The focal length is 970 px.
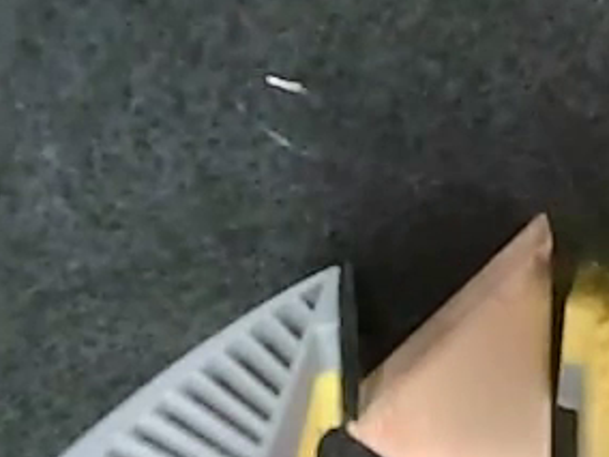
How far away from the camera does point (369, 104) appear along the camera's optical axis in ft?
0.355

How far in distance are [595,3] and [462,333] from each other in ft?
0.133

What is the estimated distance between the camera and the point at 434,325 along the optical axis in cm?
11.7

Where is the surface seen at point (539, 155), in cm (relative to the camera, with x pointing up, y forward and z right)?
(0.8, 11.0, 2.7)

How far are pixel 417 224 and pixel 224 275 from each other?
2.4cm

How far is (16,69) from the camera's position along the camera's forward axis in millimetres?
109

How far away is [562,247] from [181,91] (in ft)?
0.157

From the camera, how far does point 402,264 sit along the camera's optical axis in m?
0.116

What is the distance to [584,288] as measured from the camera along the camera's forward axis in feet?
0.371

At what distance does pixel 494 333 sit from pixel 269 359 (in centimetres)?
2.7

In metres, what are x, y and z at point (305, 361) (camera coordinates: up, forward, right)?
(-0.014, 0.105, 0.000)

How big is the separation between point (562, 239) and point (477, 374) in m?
0.019

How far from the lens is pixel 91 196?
0.115 m

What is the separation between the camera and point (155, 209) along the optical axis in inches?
4.53

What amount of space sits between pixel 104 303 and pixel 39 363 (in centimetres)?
1.2

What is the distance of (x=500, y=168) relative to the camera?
4.36 inches

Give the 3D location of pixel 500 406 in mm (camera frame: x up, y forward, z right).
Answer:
(-21, 117, 23)

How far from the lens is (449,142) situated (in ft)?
0.359
